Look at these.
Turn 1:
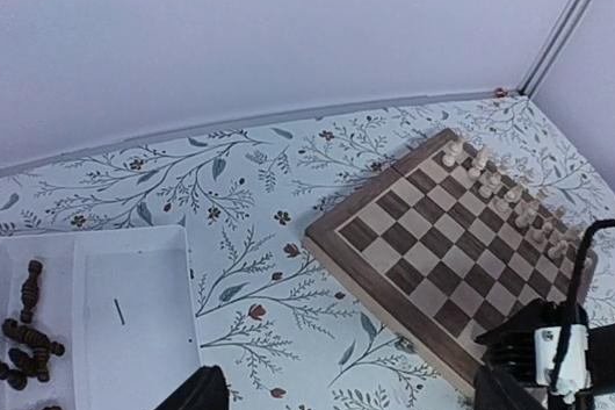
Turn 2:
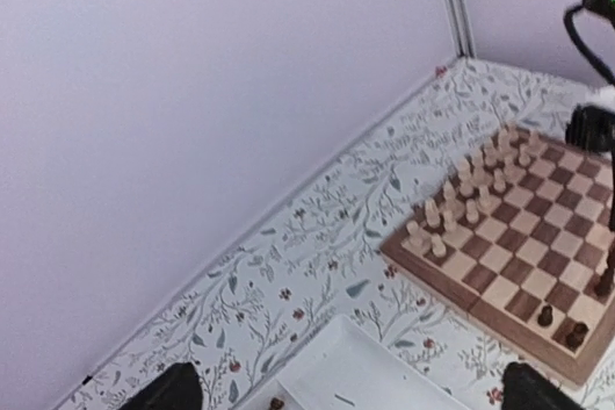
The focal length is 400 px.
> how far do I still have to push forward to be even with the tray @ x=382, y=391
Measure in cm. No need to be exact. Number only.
18
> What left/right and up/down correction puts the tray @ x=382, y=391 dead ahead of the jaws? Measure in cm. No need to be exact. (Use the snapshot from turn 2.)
right 3; down 26
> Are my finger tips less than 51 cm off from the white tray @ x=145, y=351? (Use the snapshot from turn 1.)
Yep
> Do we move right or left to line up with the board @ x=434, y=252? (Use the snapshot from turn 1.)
right
